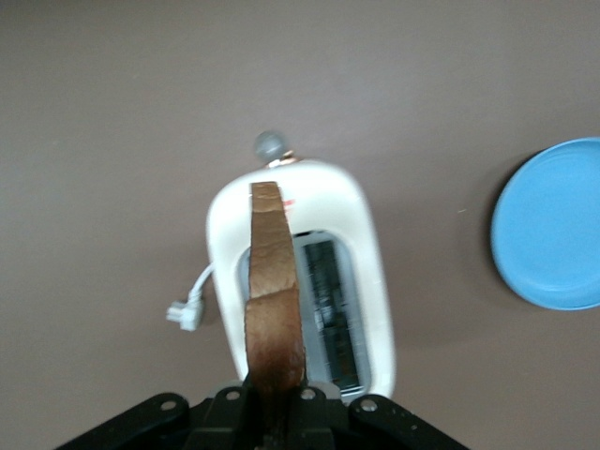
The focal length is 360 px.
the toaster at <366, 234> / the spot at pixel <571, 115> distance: 31.9 cm
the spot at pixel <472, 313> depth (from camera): 45.0 cm
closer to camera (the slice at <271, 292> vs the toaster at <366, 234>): the slice
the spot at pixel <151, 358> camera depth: 45.9 cm
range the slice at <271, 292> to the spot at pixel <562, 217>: 44.0 cm
